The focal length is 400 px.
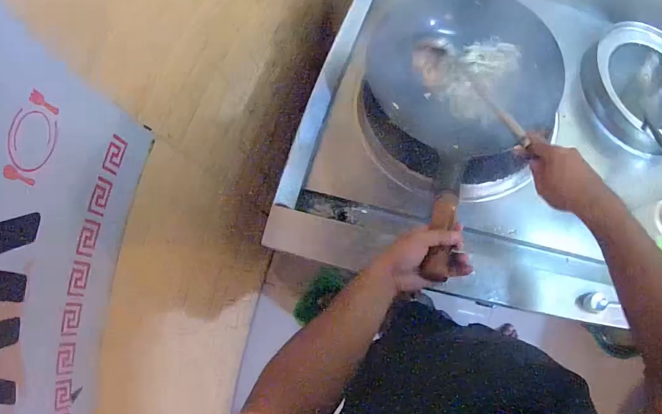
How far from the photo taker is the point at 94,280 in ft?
1.876

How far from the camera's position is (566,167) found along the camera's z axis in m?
0.388

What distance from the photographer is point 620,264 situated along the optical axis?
0.315 meters

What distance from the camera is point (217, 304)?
106.6cm

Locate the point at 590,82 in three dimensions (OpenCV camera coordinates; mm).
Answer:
(539, -280, 677)

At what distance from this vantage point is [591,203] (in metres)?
0.348

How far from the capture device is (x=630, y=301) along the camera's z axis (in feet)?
0.965

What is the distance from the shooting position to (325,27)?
1.117 m

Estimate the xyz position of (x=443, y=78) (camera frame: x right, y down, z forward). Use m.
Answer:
(0.207, -0.250, 0.705)

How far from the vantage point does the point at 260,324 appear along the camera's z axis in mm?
1382

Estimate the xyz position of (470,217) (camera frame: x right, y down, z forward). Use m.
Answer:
(0.244, 0.017, 0.662)

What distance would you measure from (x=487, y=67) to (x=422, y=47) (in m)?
0.131

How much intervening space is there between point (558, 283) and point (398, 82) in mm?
484

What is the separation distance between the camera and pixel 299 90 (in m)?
1.122
